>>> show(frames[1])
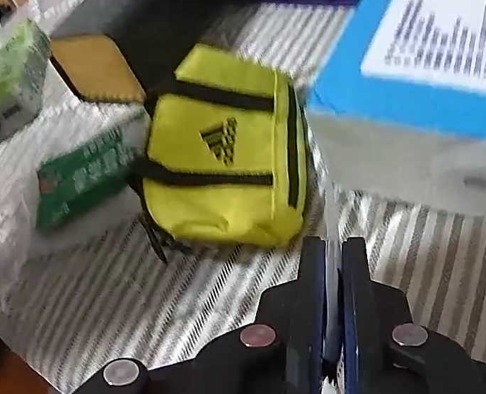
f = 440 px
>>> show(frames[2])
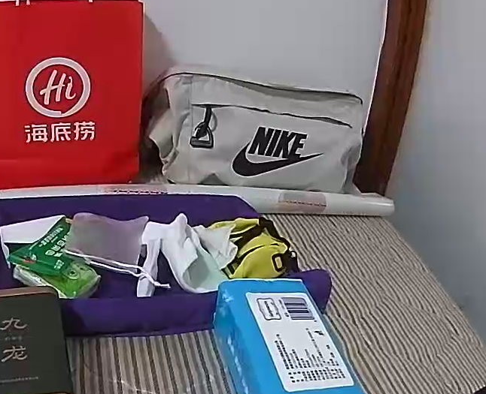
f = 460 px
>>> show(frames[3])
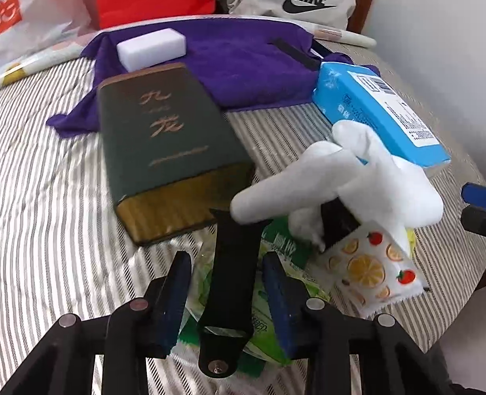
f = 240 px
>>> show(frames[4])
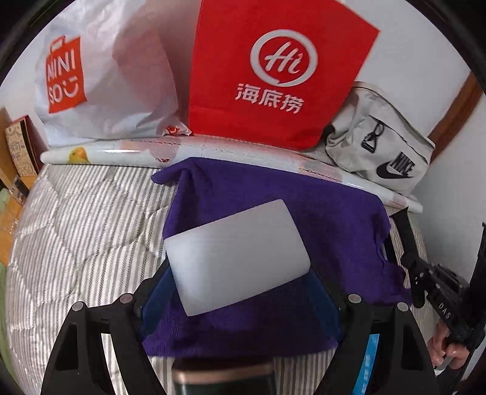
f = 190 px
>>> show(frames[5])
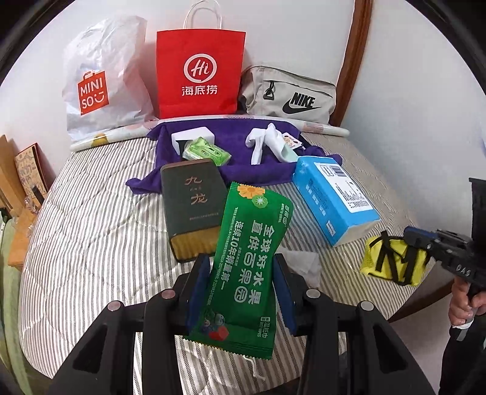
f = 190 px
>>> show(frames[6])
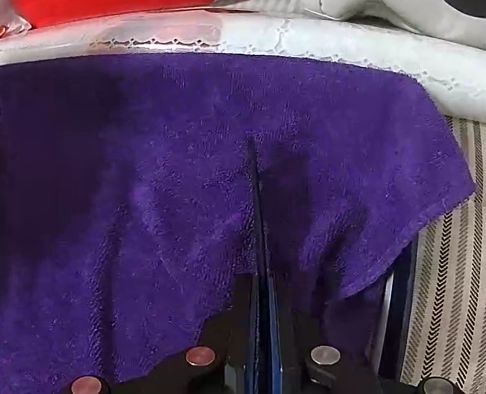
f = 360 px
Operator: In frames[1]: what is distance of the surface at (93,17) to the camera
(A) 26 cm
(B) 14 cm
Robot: (A) 26 cm
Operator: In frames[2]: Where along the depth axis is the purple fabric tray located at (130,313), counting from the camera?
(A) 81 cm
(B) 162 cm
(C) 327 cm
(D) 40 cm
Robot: (D) 40 cm
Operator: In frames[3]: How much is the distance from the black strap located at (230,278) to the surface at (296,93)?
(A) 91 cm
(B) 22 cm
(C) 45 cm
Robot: (B) 22 cm
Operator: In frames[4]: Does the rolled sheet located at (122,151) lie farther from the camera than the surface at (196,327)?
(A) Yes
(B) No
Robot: (A) Yes
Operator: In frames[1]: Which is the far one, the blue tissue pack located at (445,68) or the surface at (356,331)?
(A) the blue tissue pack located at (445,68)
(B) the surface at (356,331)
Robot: (A) the blue tissue pack located at (445,68)
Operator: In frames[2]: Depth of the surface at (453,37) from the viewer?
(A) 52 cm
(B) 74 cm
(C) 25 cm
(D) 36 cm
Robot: (B) 74 cm
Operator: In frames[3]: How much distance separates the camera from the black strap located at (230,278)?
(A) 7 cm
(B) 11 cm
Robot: (B) 11 cm
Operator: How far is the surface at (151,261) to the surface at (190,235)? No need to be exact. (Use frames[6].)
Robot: 2 cm
